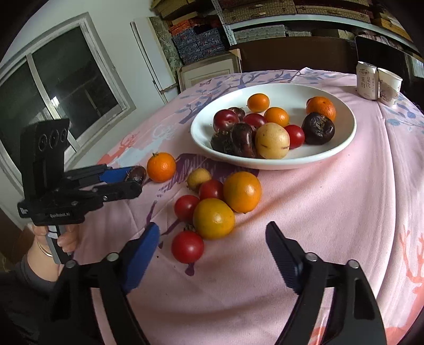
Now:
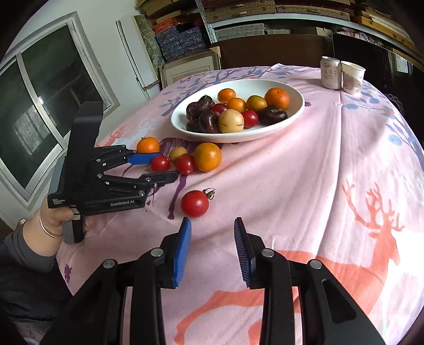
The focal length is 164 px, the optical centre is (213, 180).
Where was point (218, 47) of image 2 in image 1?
[238, 49]
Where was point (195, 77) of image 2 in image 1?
[217, 80]
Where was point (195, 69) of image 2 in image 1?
[214, 72]
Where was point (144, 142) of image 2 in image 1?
[156, 160]
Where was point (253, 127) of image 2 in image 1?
[299, 149]
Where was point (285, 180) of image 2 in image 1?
[342, 227]
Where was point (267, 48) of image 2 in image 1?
[289, 51]
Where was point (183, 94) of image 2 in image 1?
[204, 99]
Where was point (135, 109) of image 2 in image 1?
[152, 113]
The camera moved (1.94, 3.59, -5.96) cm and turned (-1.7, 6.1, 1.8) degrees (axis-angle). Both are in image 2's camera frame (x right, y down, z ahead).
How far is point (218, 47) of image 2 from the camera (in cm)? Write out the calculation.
Same point in image 1: (238, 49)
Lens distortion: too large to triangulate
Estimated depth ≈ 95.6 cm
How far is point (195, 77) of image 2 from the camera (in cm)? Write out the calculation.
Same point in image 1: (217, 80)
Lens distortion: too large to triangulate
Estimated depth ≈ 62.0 cm
